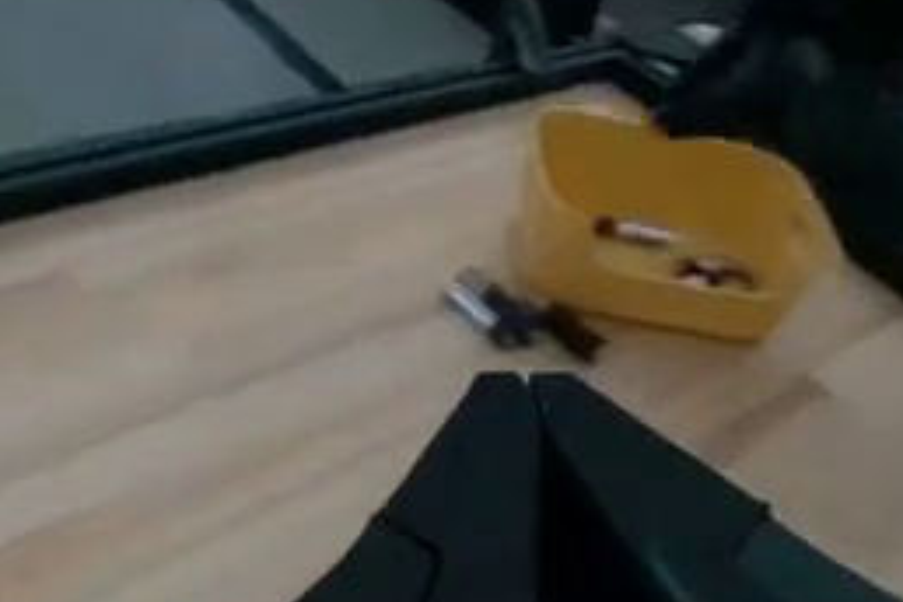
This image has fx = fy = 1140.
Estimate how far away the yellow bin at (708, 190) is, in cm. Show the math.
Actual span: about 15.7 cm
Opposite edges: (521, 196), (832, 265)
Span in the image = sqrt((832 - 521)^2 + (265 - 196)^2) = 319 px
Distance = focal length * actual span / span in the image = 1140 * 15.7 / 319 = 56.1 cm
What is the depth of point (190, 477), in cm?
42.4
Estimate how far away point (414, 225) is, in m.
0.58
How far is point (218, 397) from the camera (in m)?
0.46
